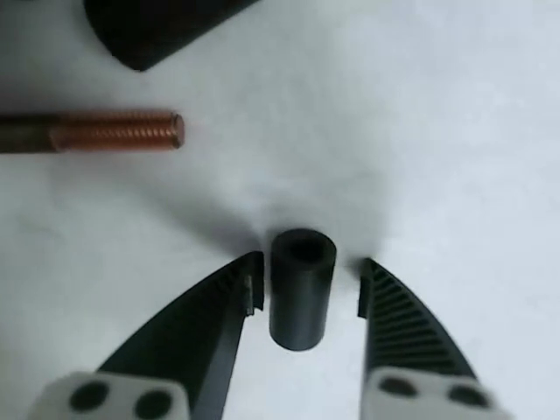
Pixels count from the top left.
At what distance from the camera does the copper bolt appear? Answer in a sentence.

The camera is separated from the copper bolt by 3.7in.

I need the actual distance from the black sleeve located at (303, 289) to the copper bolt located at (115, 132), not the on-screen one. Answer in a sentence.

Between the black sleeve and the copper bolt, the distance is 2.6in.

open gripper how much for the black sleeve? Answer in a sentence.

The black sleeve measures 0.7in across.

